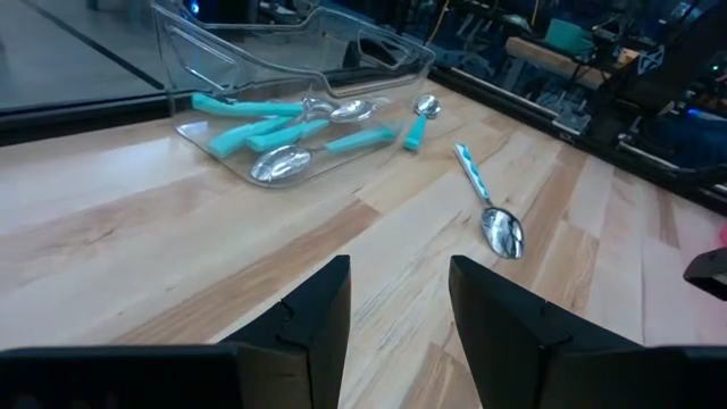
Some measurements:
1. up or down in the picture so the gripper points at the teal-striped handle at (206, 103)
In image space, the end effector points at the teal-striped handle at (206, 103) after moving up.
2. left or right to line up w/ the teal-striped handle at (206, 103)?
The teal-striped handle at (206, 103) lies to the gripper's left.
3. How deep is the teal-striped handle at (206, 103) relative to the fingertips, in the gripper's pointing direction?
Projected onto the approach axis, the distance from the fingertips to the teal-striped handle at (206, 103) comes to 27.4 cm.
